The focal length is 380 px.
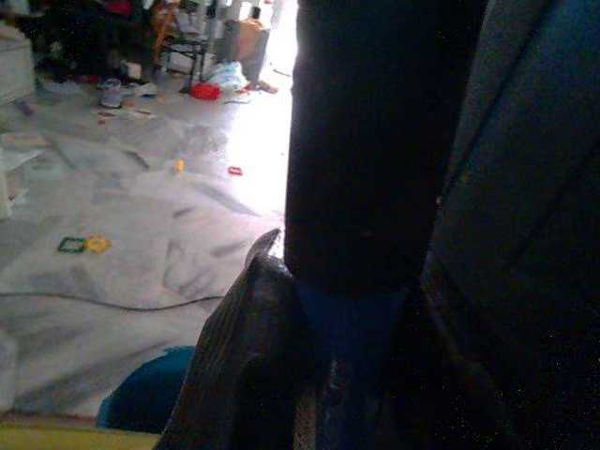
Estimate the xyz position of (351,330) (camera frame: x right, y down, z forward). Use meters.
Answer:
(0.009, 0.018, 0.065)

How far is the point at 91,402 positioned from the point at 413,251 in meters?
0.995

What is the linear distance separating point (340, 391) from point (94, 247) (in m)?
1.344

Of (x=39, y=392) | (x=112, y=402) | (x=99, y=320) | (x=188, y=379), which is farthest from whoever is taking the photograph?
(x=99, y=320)

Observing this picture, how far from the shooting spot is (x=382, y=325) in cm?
6.5

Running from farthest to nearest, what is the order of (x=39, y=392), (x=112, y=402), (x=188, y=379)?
(x=39, y=392), (x=112, y=402), (x=188, y=379)

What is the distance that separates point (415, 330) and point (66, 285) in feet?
4.030

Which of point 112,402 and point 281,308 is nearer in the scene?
point 281,308

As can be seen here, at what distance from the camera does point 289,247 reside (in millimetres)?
66

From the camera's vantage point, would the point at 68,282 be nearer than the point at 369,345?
No

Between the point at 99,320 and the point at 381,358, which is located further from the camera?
the point at 99,320

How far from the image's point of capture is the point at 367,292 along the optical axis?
2.44 inches

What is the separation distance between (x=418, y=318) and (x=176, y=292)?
1.190 m

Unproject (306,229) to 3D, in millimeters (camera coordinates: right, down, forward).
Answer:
(1, 1, 62)

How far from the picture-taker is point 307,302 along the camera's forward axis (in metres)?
0.066

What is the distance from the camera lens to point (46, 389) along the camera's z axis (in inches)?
33.14

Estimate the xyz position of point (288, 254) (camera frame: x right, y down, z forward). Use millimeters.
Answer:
(-2, 6, 67)

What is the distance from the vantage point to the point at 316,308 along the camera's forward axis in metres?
0.065

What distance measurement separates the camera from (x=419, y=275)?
2.63 inches

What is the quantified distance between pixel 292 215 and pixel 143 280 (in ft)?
3.993

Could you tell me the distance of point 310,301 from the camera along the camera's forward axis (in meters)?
0.065

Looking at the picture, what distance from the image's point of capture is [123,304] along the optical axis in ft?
3.520

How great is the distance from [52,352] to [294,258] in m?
1.070
